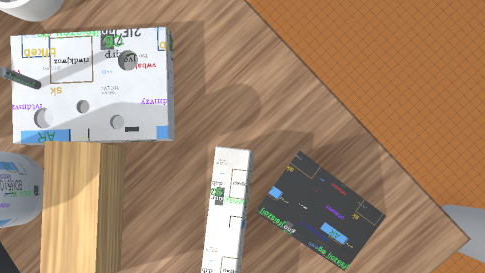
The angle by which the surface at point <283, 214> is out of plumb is 60°.
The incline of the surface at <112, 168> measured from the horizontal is 90°.
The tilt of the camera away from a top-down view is 7°.
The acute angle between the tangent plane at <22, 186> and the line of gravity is 0°.
